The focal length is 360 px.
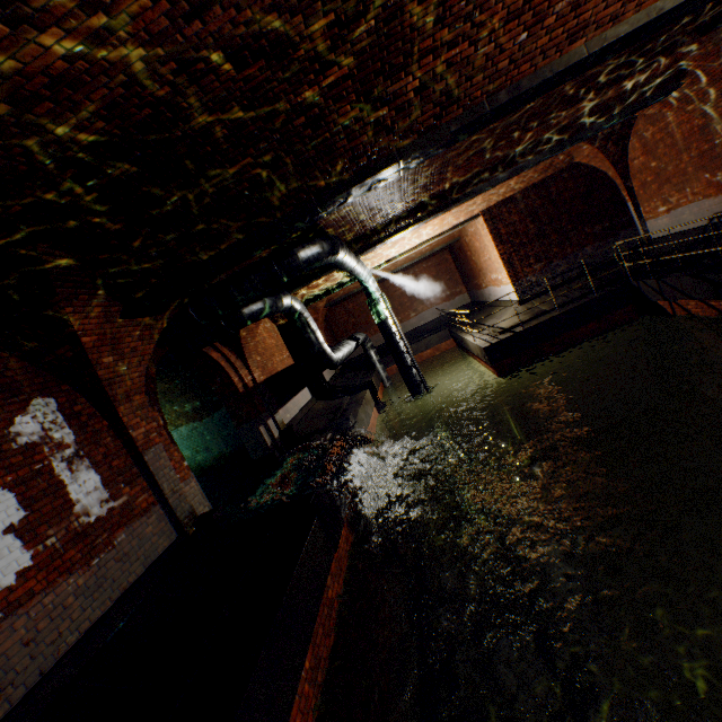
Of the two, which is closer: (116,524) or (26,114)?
(26,114)

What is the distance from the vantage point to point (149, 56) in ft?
7.79

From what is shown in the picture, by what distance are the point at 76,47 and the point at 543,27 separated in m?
4.41

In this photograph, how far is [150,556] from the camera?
5.58 meters

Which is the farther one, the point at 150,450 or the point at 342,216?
the point at 342,216

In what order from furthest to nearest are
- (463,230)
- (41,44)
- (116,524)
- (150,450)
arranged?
(463,230) > (150,450) > (116,524) > (41,44)

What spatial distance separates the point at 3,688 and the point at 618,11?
9728 mm

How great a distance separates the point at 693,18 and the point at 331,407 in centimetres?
1300

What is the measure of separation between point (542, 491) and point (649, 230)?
10218 mm

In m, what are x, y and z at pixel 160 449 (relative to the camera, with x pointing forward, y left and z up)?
(6.39, 3.55, -1.57)

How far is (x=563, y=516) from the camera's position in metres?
10.7

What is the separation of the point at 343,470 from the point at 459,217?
33.9 feet

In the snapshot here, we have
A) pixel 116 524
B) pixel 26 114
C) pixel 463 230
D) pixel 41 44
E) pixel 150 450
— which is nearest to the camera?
pixel 41 44

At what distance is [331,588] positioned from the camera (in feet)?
18.5

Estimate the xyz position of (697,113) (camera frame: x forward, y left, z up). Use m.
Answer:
(9.10, -8.49, 6.24)

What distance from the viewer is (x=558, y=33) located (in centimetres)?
406

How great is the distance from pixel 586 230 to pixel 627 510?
9836 mm

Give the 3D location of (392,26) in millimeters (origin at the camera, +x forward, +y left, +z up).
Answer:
(3111, -267, 2883)

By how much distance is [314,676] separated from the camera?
4.40m

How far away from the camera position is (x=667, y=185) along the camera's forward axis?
11.6m

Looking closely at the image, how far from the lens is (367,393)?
1467 cm

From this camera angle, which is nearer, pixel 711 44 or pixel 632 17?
pixel 632 17

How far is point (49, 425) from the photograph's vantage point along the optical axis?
5.04 m
